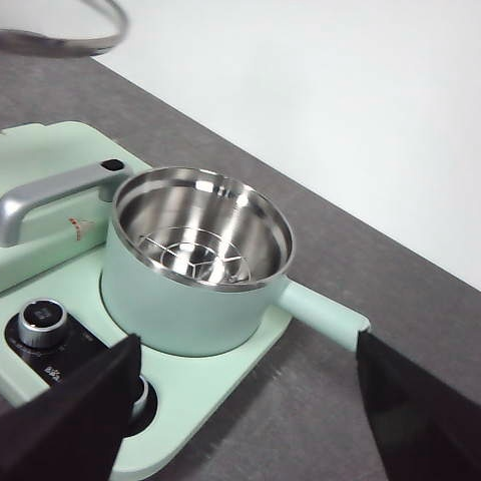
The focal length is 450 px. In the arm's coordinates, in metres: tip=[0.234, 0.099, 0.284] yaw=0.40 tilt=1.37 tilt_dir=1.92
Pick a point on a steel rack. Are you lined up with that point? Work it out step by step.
Steel rack: pixel (192, 256)
Spot straight below the gripper: below the image
Error right in the image ≈ -0.010 m
Error up in the image ≈ 0.255 m
Image right, in the arm's axes = (cos(yaw), sin(yaw)) = (cos(0.40), sin(0.40)) = (0.921, 0.389)
Image up, in the arm's axes = (-sin(yaw), cos(yaw)) = (-0.389, 0.921)
Move = error right × image right + error up × image up = -0.010 × (0.921, 0.389) + 0.255 × (-0.389, 0.921) = (-0.108, 0.231) m
New position = tip + move = (0.234, 0.099) + (-0.108, 0.231) = (0.126, 0.330) m
Length of the move = √((-0.108)² + 0.231²) = 0.255 m
Lined up (within 0.02 m)? 0.255 ≥ 0.02, so no
